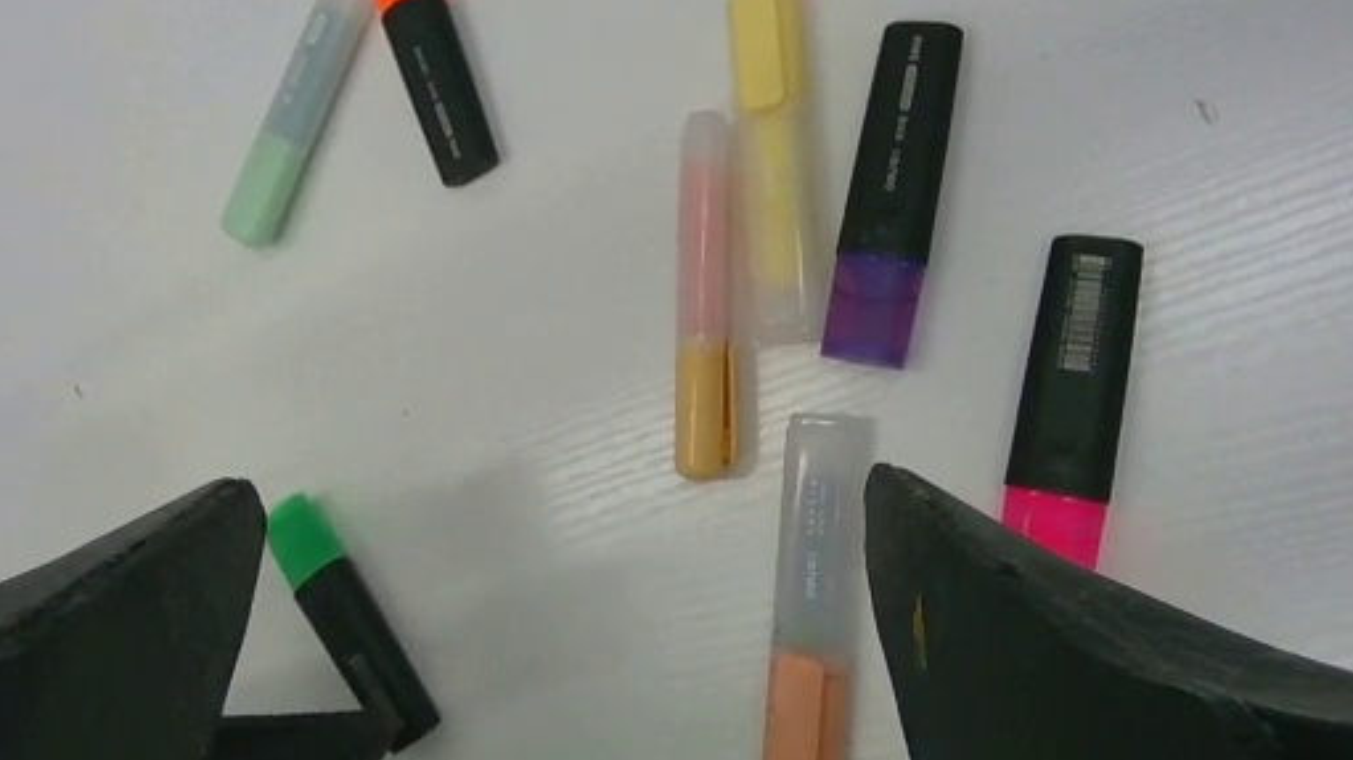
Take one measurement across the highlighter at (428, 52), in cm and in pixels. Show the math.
Actual span ≈ 2.5 cm
Opposite edges: (397, 64), (459, 42)
Span in the image = √((459 - 397)² + (64 - 42)²) = 66 px
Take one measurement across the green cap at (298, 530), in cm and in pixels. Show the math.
Actual span ≈ 3.1 cm
Opposite edges: (284, 502), (318, 571)
Span in the image = √((318 - 284)² + (571 - 502)²) = 77 px
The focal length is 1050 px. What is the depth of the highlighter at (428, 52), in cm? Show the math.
Depth = focal length · actual span / span in the image = 1050 · 2.5 / 66 = 39.8 cm
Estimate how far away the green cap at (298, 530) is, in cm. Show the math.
Depth = focal length · actual span / span in the image = 1050 · 3.1 / 77 = 42.3 cm
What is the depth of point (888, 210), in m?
0.310
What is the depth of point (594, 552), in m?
0.362
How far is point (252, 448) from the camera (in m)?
0.435
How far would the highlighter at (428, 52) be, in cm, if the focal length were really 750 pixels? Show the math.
Depth = focal length · actual span / span in the image = 750 · 2.5 / 66 = 28.4 cm
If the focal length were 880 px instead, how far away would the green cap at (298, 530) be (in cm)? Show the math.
Depth = focal length · actual span / span in the image = 880 · 3.1 / 77 = 35.4 cm
